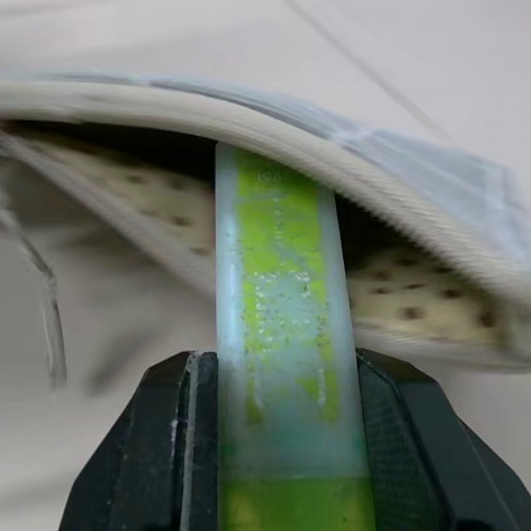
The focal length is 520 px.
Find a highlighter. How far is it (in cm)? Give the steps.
Location: (281, 391)
Opposite edges: (218, 386), (358, 384)
Size in pixels = sqrt((358 - 218)^2 + (386 - 384)^2) = 140 px
Physical size: about 2.4 cm
Depth = focal length * physical size / size in pixels = 520 * 2.4 / 140 = 8.9 cm
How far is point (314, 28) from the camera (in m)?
0.287
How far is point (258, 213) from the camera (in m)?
0.100
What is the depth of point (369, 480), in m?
0.081
